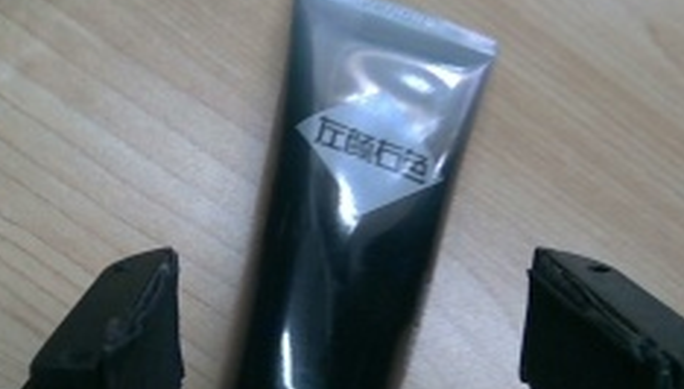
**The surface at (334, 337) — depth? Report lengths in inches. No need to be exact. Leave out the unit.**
6

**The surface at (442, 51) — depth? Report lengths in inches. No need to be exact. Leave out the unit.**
7

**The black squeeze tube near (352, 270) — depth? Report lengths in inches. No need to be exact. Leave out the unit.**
6

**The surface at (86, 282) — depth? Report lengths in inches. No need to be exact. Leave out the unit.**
6

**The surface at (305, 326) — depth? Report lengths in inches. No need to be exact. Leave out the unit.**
6

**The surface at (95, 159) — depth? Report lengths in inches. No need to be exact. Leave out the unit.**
7

